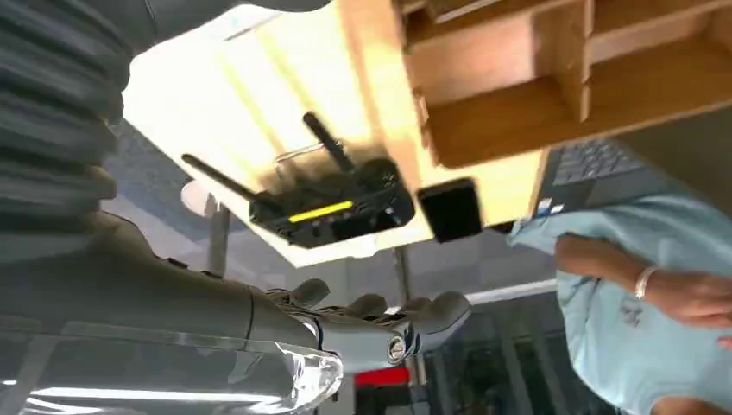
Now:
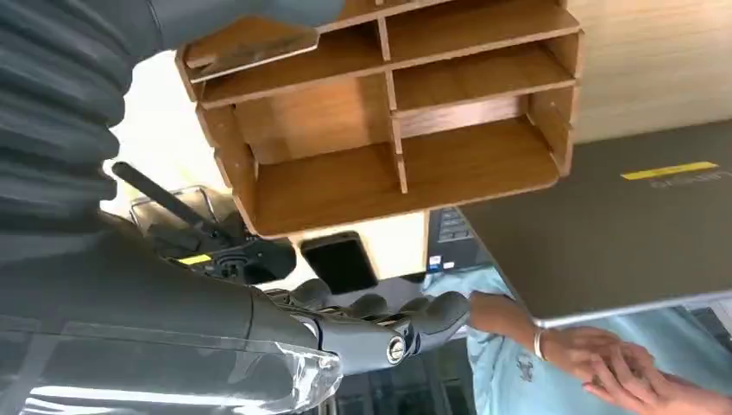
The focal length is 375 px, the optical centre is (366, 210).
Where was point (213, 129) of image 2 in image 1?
[417, 69]
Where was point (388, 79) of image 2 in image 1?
[588, 4]
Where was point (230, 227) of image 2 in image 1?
[367, 175]
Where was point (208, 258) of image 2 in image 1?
[349, 204]
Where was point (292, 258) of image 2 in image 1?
[412, 206]
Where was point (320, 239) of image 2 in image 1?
[438, 187]
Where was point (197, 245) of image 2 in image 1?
[340, 193]
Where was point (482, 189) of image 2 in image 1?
[666, 110]
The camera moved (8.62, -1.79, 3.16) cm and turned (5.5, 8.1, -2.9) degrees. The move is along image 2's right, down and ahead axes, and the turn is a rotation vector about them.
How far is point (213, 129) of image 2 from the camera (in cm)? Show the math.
Same point in image 1: (417, 69)
Lens distortion: small
With the camera's turn undone = (417, 69) rotated by (-5.5, -8.1, 2.9) degrees = (369, 111)
Parallax in x = 369 - 213 = 156 px
Pixels from centre = 369 - 366 = 3 px
Depth = (focal length * move right - pixels from centre * move ahead) / parallax = (375 * 8.62 - 3 * 3.16) / 156 = (3232.5 - 9.48) / 156 = 3223.02 / 156 = 20.7 cm
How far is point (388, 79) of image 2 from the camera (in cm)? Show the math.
Same point in image 1: (588, 4)
Lens distortion: small
With the camera's turn undone = (588, 4) rotated by (-5.5, -8.1, 2.9) degrees = (522, 69)
Parallax in x = 522 - 388 = 134 px
Pixels from centre = 522 - 366 = 156 px
Depth = (focal length * move right - pixels from centre * move ahead) / parallax = (375 * 8.62 - 156 * 3.16) / 134 = (3232.5 - 492.96) / 134 = 2739.54 / 134 = 20.4 cm
